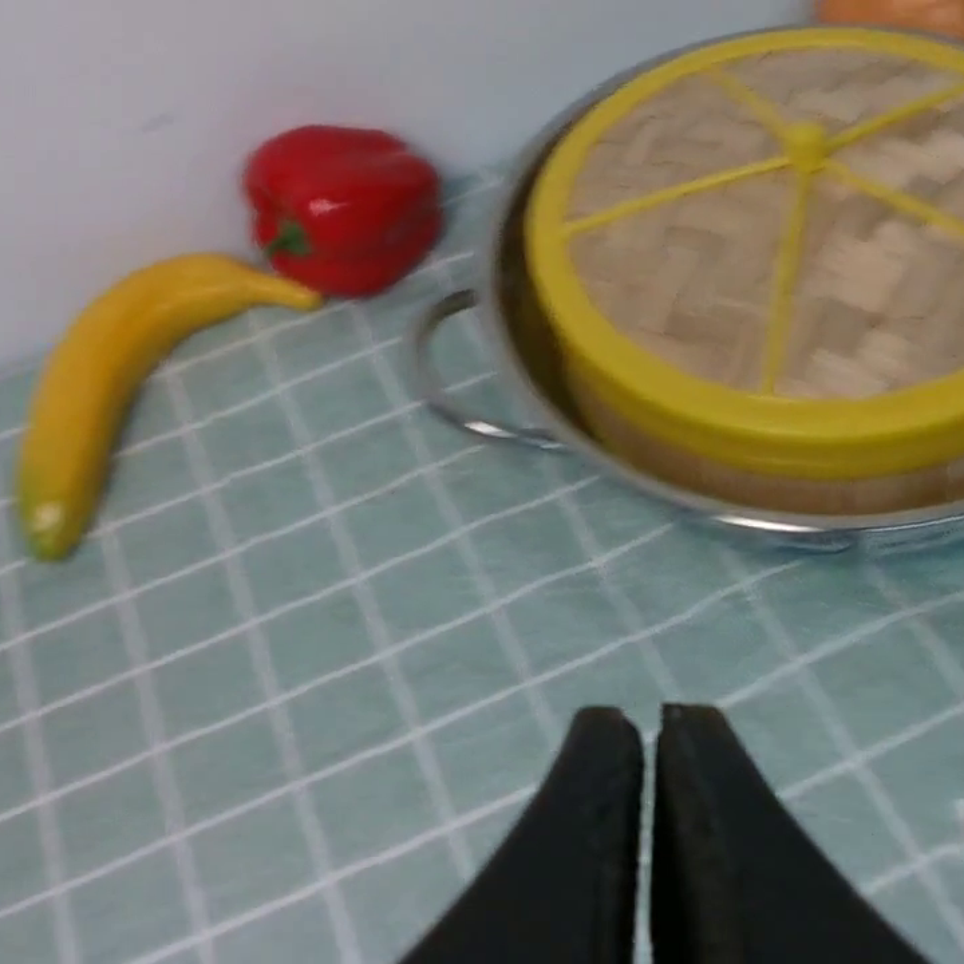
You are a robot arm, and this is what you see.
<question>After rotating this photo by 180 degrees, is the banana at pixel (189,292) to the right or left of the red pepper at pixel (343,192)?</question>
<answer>right</answer>
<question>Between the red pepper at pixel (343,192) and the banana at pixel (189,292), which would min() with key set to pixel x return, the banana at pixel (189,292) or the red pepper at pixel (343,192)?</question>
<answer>the banana</answer>
